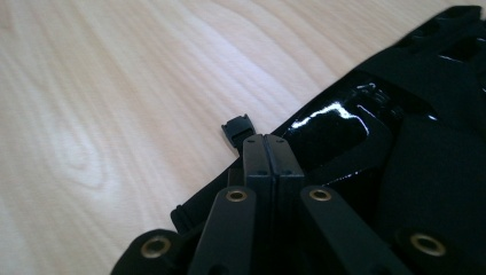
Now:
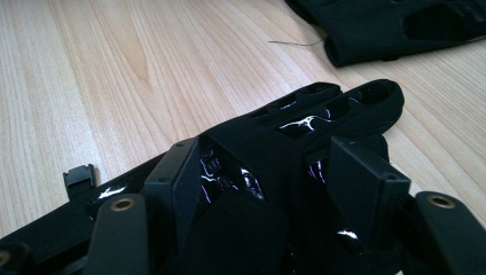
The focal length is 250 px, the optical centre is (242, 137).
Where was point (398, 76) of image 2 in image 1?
out of view
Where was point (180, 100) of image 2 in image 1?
[47, 43]
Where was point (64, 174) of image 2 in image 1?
moved
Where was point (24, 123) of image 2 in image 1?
out of view
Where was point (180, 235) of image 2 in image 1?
on the gripper
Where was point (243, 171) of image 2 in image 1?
moved
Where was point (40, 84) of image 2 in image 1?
out of view
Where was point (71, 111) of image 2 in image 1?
out of view
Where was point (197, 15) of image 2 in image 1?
out of view
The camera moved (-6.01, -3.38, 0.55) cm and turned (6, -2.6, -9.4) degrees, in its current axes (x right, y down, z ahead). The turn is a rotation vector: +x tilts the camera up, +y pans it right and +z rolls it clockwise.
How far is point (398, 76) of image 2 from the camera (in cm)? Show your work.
Match in image 1: out of view, so can't triangulate
Depth: about 16.0 cm
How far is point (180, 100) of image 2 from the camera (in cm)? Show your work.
Match in image 1: (47, 43)
Lens distortion: small
With the camera's turn undone = (47, 43) rotated by (-6, 2.6, 9.4) degrees = (86, 47)
Shift in x = 86 - 180 = -94 px
Pixels from centre = 86 - 242 = -156 px
Depth = (focal length * move right - pixels from centre * move ahead) / shift = (250 * (-6.01) - (-156) * 0.55) / (-94) = (-1502.5 - (-85.8)) / (-94) = -1416.7 / (-94) = 15.1 cm
